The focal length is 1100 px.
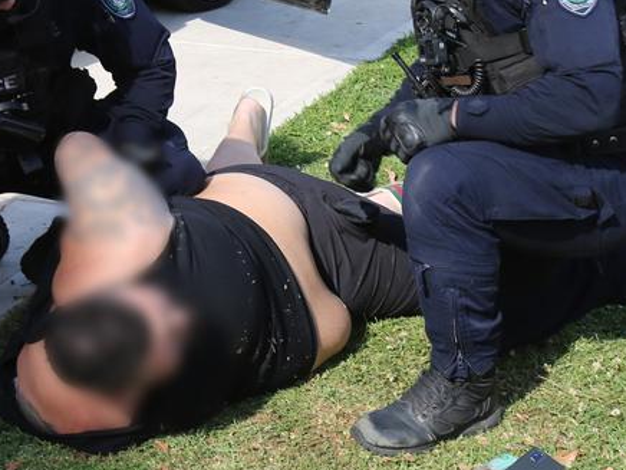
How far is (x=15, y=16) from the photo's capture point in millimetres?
2781

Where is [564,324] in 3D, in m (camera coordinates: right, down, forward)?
(0.71, 0.25, 3.09)

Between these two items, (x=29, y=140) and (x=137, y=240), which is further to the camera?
(x=29, y=140)

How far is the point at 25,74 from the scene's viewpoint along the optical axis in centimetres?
294

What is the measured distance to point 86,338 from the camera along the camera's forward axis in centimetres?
246

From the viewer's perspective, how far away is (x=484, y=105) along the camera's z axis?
8.49 ft

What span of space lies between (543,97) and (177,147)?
1.21 m

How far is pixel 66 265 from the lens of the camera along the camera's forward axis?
261cm

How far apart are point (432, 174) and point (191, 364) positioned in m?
0.72

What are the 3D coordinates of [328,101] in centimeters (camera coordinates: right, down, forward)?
(7, -61, 498)

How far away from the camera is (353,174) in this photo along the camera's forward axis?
11.6ft

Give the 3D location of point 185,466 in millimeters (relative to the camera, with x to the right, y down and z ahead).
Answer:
(-305, 556, 2634)

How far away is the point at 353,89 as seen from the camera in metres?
5.14

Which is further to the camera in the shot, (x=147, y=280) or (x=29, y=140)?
(x=29, y=140)

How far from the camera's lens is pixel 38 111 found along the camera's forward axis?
3.04 meters

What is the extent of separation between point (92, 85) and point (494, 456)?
161 cm

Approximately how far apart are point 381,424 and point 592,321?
88cm

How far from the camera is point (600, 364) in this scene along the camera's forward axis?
3022 millimetres

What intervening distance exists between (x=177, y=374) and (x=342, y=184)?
1292mm

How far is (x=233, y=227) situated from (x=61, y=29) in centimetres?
80
